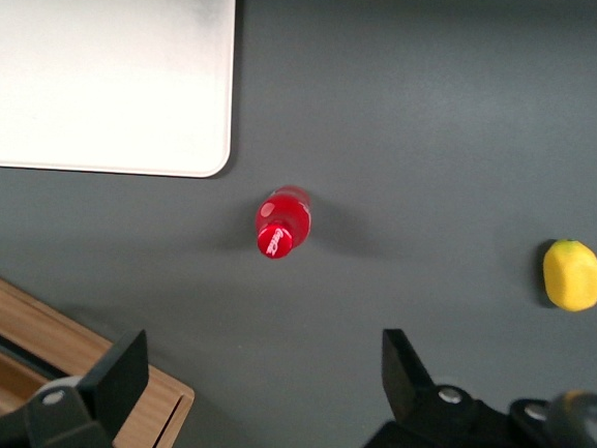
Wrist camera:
how far ahead along the gripper direction is the lemon
Round it. 27cm
what correction lines the end effector up with the bottle? horizontal and vertical
Round it. right: 1cm and up: 2cm
distance left right from fingers to the lemon? Round it. right: 32cm
